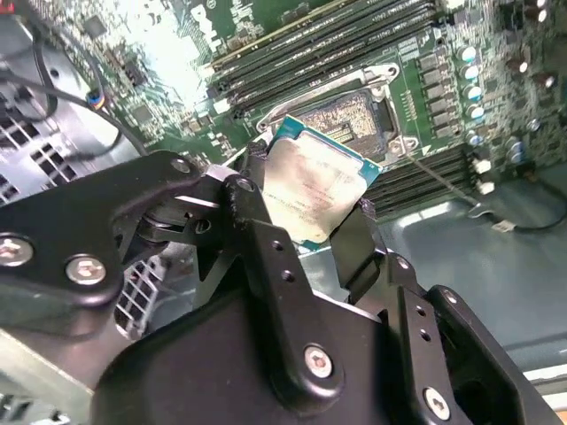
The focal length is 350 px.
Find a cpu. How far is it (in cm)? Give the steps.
Position in the image: (315, 190)
Edges: (264, 162), (350, 211)
Size in the image = sqrt((350 - 264)^2 + (211 - 162)^2) = 99 px
Real size: about 4.2 cm
Distance = focal length * real size / size in the image = 350 * 4.2 / 99 = 14.8 cm
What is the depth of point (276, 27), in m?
0.215
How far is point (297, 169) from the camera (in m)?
0.139
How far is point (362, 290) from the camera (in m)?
0.120
